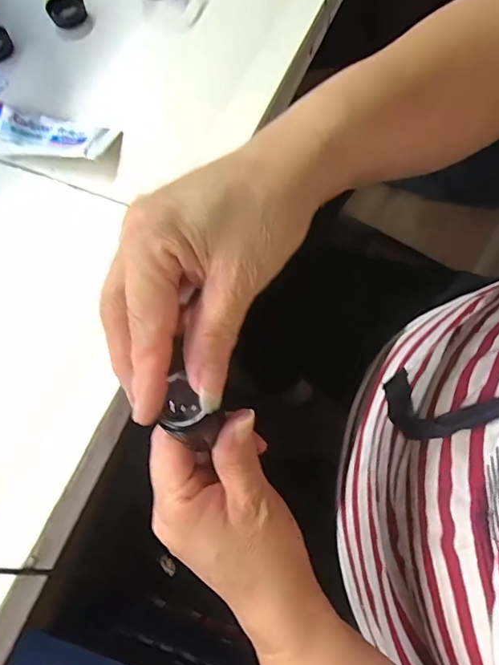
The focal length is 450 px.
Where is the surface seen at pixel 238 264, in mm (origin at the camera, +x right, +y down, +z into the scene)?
(-4, -27, 174)

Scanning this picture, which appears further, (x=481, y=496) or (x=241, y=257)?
(x=481, y=496)

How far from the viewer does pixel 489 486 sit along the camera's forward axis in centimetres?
24.3

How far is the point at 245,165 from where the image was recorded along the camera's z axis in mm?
173

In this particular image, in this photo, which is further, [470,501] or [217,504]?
[470,501]

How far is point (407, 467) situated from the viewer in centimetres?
29.5

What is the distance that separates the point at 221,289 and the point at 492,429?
0.181 m

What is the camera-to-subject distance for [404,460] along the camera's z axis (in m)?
0.298

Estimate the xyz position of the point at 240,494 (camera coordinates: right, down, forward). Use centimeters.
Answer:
(-0.4, 7.5, 20.9)

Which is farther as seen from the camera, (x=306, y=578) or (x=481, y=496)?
(x=481, y=496)

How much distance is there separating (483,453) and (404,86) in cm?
19.7

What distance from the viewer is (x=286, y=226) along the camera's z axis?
177 mm

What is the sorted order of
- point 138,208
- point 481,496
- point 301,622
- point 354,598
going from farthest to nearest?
point 354,598
point 481,496
point 301,622
point 138,208

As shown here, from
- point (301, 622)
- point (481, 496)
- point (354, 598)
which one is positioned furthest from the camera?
point (354, 598)

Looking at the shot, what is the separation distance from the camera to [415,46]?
216 millimetres

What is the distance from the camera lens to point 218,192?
6.64 inches

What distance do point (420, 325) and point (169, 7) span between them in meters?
0.332

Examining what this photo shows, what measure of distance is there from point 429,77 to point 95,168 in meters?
0.212

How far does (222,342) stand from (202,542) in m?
0.092

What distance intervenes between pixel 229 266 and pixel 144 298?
35mm

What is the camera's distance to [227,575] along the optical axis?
203mm

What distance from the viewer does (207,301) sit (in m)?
0.181

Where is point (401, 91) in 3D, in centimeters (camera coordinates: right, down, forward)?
(7.1, -11.2, 20.4)
